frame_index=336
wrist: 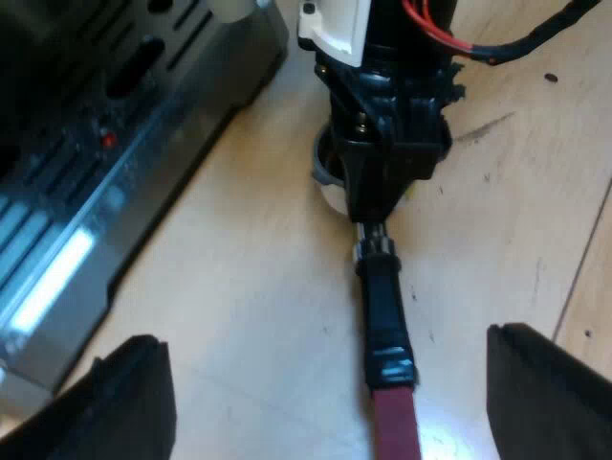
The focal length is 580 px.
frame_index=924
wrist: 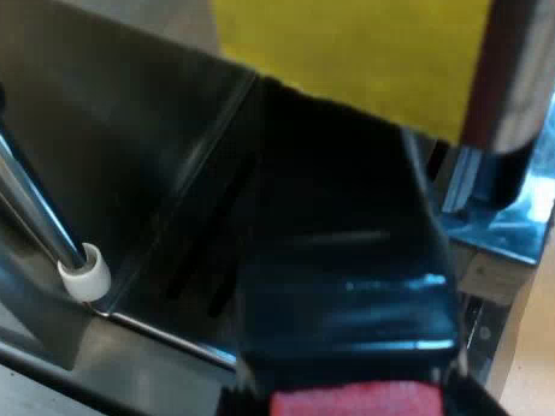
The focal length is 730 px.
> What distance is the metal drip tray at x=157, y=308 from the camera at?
24.2 centimeters.
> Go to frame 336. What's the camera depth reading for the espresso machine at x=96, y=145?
35.8 centimeters.
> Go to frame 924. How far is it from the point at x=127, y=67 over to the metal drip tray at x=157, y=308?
7.8 centimeters.
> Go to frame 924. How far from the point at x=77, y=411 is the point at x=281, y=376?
17.0 centimeters.
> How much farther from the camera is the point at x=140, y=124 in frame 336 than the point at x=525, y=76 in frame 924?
30.3 centimeters.
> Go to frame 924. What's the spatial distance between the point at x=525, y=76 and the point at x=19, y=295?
17.2 centimeters.
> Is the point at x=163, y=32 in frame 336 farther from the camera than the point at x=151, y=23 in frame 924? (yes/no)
Yes.
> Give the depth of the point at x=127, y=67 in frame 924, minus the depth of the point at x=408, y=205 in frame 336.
-16.9 centimeters.
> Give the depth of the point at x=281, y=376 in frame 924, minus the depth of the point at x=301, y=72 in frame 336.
-36.4 centimeters.
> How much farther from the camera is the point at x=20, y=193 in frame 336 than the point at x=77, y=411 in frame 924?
11.4 centimeters.
